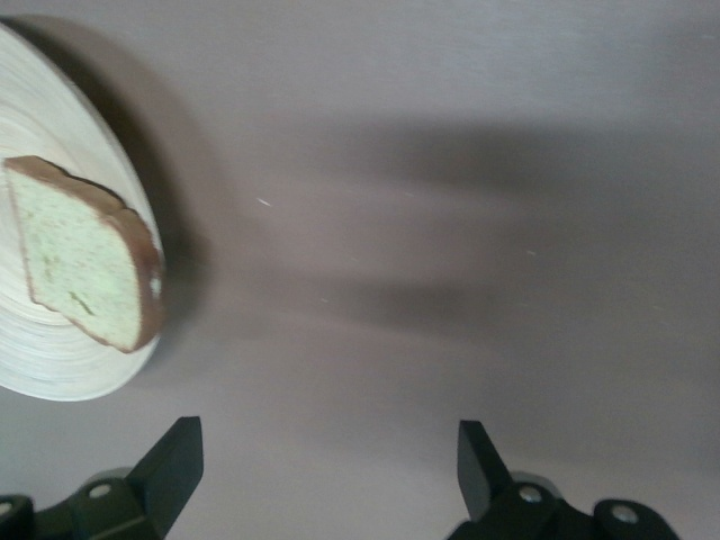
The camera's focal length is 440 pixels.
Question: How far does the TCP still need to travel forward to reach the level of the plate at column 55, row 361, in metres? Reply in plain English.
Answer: Along where the gripper points, the separation between its tips and the plate at column 55, row 361 is 0.20m.

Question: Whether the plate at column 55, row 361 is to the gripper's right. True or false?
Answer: false

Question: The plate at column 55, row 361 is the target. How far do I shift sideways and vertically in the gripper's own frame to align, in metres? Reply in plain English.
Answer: To line the gripper up with the plate at column 55, row 361 in its own frame, it should move 0.25m to the left and 0.04m down.

